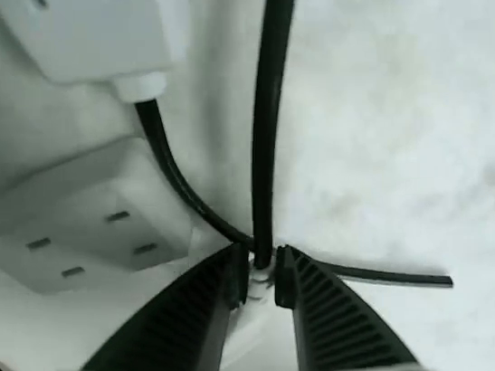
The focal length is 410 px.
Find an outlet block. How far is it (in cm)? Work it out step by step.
Pixel: (76, 233)
Edge pixels: (58, 164), (105, 283)
Size in the image = sqrt((105 - 58)^2 + (283 - 164)^2) = 128 px
True size: about 3.3 cm
Depth = focal length * true size / size in the image = 410 * 3.3 / 128 = 10.6 cm
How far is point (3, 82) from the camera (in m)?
0.096
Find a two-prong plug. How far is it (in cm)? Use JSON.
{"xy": [258, 277], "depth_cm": 12.8}
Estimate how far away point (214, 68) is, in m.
0.095
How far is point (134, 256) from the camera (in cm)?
10.6
